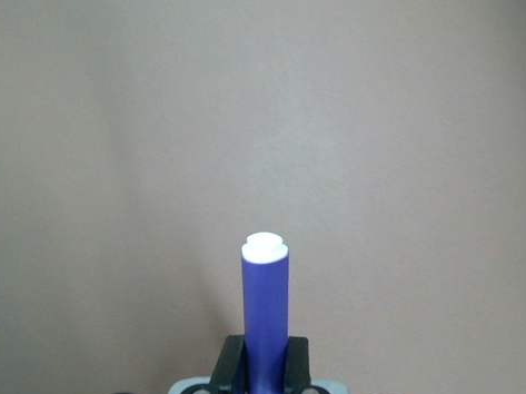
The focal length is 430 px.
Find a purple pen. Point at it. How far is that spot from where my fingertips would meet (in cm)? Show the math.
Where the fingertips would meet: pixel (265, 363), depth ≈ 16.4 cm
Purple pen: pixel (265, 254), depth ≈ 14.4 cm
Ahead = object depth - fingertip depth = 14.4 - 16.4 = -2.0 cm
Right of the fingertips ≈ 0.1 cm
Down from the fingertips ≈ -4.4 cm
Straight-line distance = √(ahead² + right² + down²) = √((-2.0)² + 0.1² + (-4.4)²) = 4.8 cm
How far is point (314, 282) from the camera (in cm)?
37.1
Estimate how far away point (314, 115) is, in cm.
38.0
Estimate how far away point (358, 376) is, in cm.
37.0
